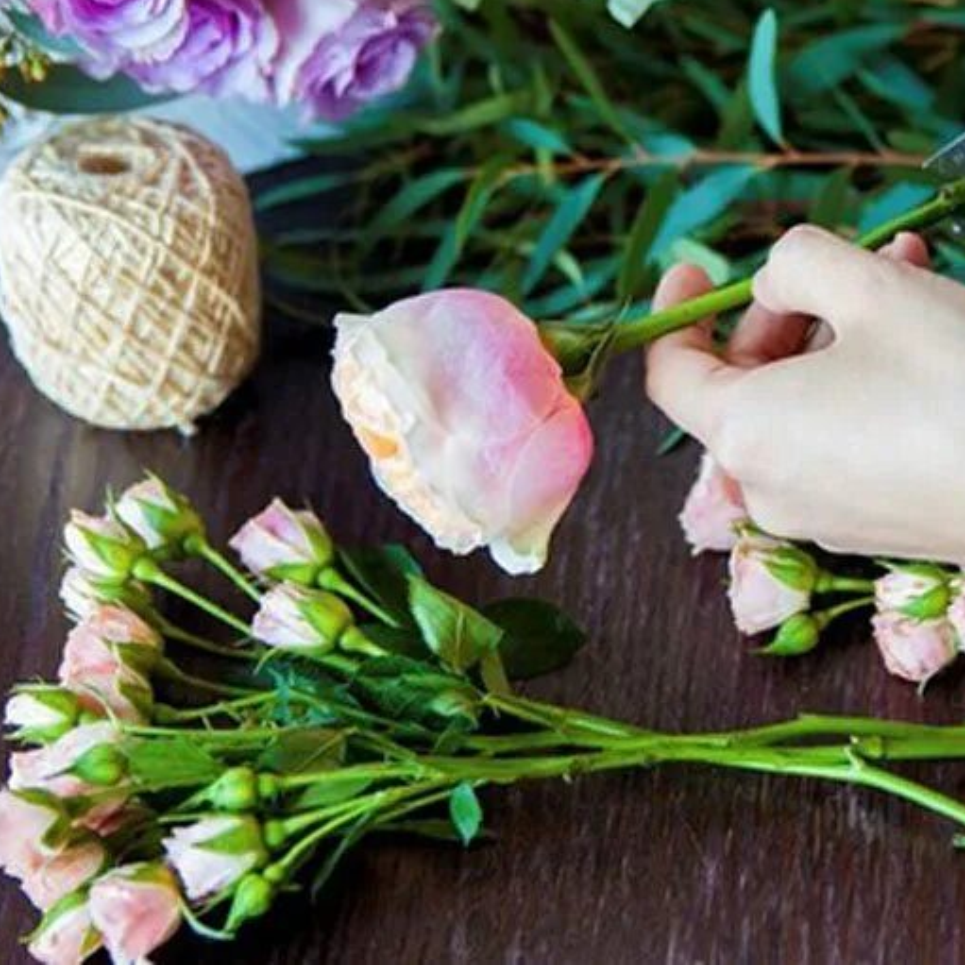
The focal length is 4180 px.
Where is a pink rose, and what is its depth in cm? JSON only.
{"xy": [465, 422], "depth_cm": 107.0}
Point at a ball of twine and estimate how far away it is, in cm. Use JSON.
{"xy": [129, 272], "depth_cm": 124.3}
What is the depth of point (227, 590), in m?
1.199
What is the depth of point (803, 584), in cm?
116.5
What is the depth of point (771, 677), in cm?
117.0
